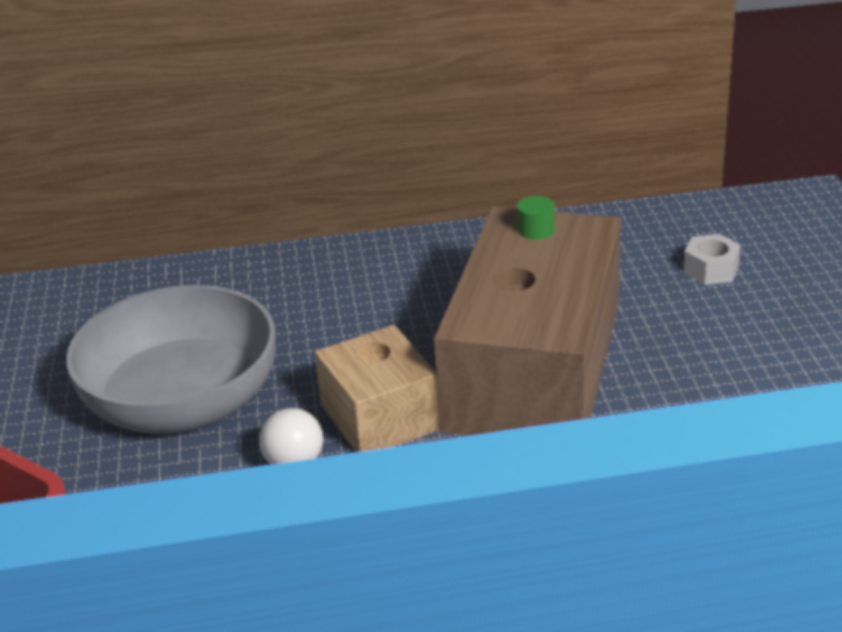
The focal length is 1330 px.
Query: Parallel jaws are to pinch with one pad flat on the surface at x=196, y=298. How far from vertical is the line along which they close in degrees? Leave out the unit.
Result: 85
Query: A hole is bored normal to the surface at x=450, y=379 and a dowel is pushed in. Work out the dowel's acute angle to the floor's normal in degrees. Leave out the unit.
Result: 90
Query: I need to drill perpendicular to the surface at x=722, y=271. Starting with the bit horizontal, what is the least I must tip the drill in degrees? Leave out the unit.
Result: 0
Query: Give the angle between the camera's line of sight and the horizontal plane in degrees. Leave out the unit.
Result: 35
